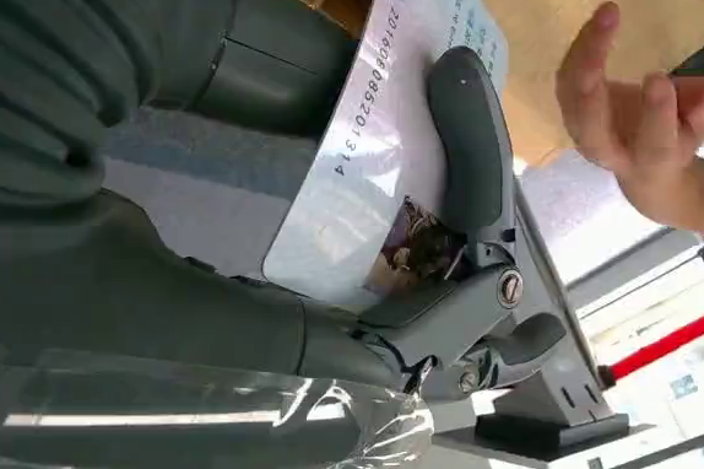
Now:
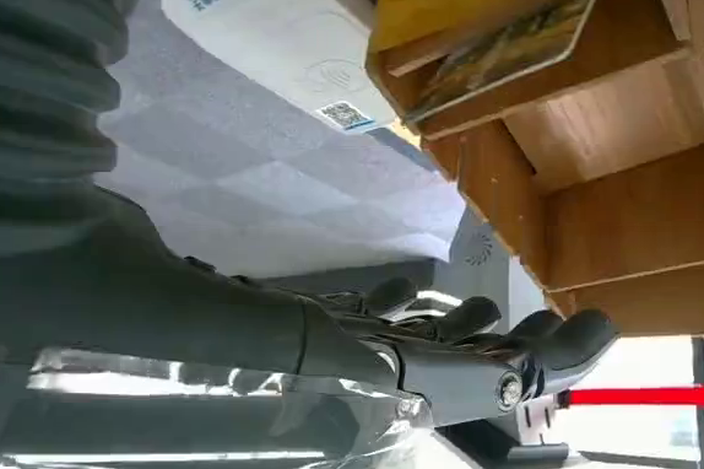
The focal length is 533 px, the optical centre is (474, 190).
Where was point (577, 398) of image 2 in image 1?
[619, 369]
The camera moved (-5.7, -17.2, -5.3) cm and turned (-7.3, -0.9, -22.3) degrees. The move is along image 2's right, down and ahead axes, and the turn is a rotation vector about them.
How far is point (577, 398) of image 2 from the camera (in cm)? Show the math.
Match in image 1: (619, 369)
Lens distortion: small
With the camera's turn undone = (619, 369) rotated by (7.3, 0.9, 22.3) degrees = (559, 339)
Shift in y = 339 - 398 = -59 px
Pixels from centre = 339 - 190 = 149 px
Depth = (focal length × move down - pixels from centre × move ahead) / shift = (533 × (-17.2) - 149 × (-5.3)) / (-59) = (-9167.6 - (-789.7)) / (-59) = -8377.9 / (-59) = 142.0 cm
